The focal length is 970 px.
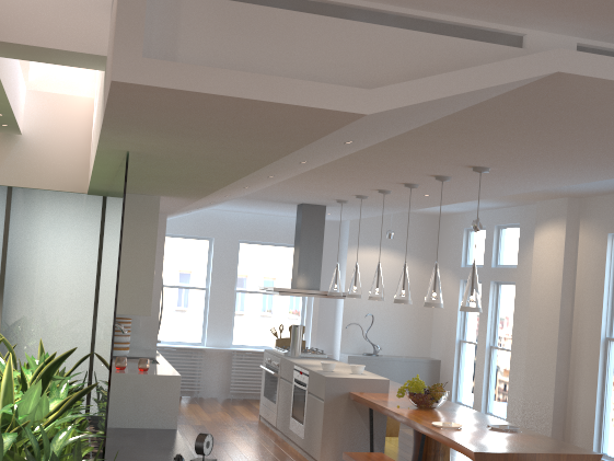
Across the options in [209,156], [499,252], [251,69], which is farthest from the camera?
[499,252]

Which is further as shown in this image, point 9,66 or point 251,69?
point 9,66

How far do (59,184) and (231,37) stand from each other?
532 cm

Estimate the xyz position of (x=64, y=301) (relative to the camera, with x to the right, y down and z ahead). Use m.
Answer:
(-2.07, 0.61, 8.54)

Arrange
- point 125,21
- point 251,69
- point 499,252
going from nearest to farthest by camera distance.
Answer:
point 125,21, point 251,69, point 499,252

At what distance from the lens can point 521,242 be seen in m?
10.9

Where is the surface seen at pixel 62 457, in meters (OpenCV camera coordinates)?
(-1.21, 1.13, 4.94)

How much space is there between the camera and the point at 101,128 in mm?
4413

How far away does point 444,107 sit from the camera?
13.5 ft

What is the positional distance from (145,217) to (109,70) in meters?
4.55

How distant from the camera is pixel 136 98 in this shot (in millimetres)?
3546

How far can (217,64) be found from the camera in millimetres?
3473

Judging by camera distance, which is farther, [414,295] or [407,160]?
[414,295]

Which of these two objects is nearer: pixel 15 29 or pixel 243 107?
pixel 243 107

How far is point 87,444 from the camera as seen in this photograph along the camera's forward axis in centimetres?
539

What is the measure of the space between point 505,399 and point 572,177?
16.4ft

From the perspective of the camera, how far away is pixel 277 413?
1043cm

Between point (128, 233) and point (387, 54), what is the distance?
4.78m

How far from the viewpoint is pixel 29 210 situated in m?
8.50

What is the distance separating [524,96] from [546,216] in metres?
6.14

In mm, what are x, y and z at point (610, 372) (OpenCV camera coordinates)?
(2862, 1344, 8925)

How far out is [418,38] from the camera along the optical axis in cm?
365

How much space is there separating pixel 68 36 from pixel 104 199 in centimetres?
440
